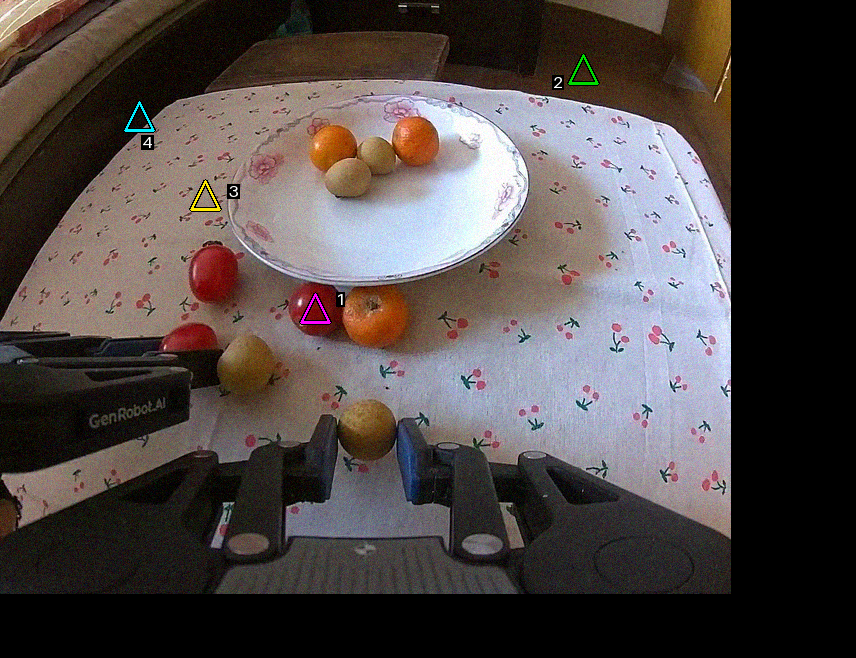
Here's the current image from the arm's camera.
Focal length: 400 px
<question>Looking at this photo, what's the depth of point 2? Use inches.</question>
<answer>32.8 inches</answer>
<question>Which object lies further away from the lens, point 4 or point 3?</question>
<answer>point 4</answer>
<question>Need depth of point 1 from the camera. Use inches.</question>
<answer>7.8 inches</answer>
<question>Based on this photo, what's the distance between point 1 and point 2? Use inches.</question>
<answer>42.9 inches</answer>
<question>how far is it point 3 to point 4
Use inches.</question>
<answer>10.7 inches</answer>
